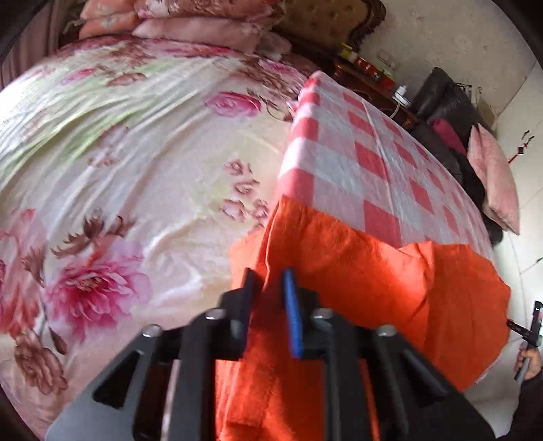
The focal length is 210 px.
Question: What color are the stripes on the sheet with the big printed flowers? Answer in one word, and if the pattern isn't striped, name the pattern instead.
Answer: Floral

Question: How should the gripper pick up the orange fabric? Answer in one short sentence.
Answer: Pinch a raised fold of the orange fabric gently and lift it slowly so it doesn't drag the bedding along.

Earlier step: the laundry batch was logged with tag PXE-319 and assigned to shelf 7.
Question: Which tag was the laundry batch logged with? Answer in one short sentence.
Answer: The laundry batch was logged with tag PXE-319.

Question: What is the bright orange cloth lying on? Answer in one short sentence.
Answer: The orange cloth is lying on the bed.

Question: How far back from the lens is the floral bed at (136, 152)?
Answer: 10.8 inches

